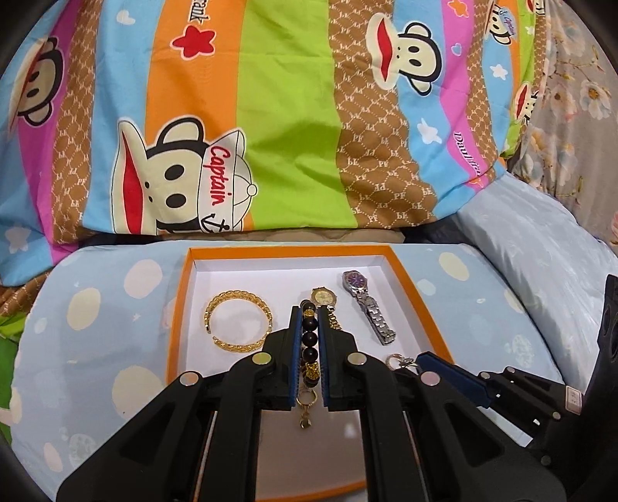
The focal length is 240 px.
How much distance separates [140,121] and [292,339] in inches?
12.24

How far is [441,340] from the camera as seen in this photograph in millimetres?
166

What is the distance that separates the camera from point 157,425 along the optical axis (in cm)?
4.4

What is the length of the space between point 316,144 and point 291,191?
0.079m

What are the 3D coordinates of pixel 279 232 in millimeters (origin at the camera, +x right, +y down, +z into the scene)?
(-40, -25, 325)

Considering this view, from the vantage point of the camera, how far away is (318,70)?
0.290 metres

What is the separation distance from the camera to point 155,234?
27.6 centimetres

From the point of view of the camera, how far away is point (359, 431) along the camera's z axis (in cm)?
13.3

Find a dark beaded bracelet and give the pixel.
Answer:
[309,340]

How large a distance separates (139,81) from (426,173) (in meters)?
0.464

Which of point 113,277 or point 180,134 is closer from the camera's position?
point 113,277

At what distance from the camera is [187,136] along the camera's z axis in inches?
10.24

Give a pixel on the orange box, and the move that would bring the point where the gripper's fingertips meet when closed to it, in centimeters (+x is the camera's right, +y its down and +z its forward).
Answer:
(179, 310), offset (-10.0, 1.2, 3.0)

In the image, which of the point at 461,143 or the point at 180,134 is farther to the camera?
the point at 461,143

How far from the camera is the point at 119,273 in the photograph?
0.197 metres

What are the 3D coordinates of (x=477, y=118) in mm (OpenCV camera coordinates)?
(452, -353, 442)

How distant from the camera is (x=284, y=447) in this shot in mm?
119

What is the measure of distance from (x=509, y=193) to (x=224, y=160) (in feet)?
2.205

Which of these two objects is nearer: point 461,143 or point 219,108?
point 219,108
